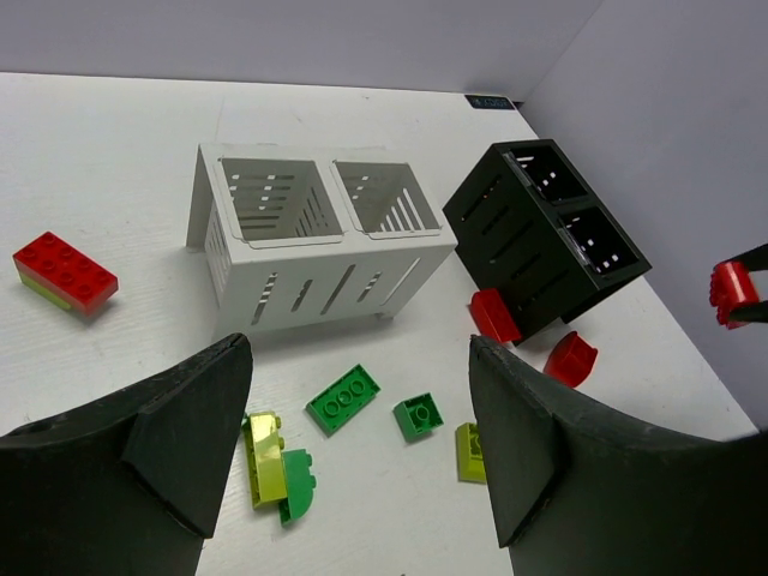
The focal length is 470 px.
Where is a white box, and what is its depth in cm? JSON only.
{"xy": [321, 243], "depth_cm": 33.4}
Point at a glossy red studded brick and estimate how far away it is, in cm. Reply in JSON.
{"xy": [489, 311], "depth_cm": 51.9}
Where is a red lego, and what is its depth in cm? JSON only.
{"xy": [67, 276], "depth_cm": 34.6}
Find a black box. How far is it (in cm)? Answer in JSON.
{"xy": [540, 239], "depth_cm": 47.8}
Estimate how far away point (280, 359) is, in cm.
41.8
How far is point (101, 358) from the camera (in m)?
0.360
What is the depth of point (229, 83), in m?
0.577
